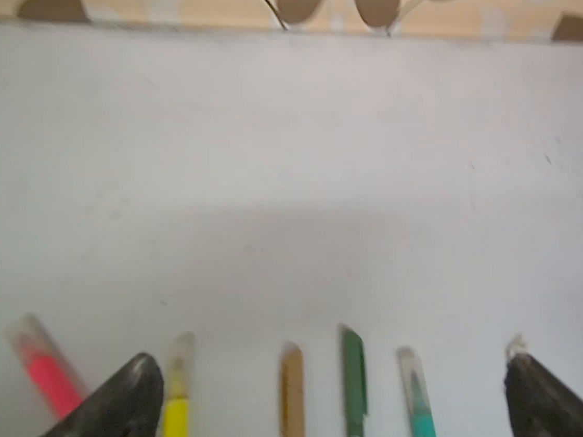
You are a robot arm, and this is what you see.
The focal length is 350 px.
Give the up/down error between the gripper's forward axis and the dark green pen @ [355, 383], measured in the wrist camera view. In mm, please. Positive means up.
-158
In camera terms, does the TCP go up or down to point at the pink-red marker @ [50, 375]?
down
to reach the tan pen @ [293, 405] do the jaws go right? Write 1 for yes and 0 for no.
0
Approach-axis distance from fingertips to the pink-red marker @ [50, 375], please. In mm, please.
100
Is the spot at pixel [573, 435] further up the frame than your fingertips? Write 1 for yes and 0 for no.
0
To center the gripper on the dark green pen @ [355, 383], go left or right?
right
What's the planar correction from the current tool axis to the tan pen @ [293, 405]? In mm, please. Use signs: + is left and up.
28, -161
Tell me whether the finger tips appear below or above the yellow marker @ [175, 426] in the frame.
above
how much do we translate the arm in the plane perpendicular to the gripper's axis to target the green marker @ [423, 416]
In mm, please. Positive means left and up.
-67, -178
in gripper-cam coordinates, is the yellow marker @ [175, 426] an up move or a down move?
down
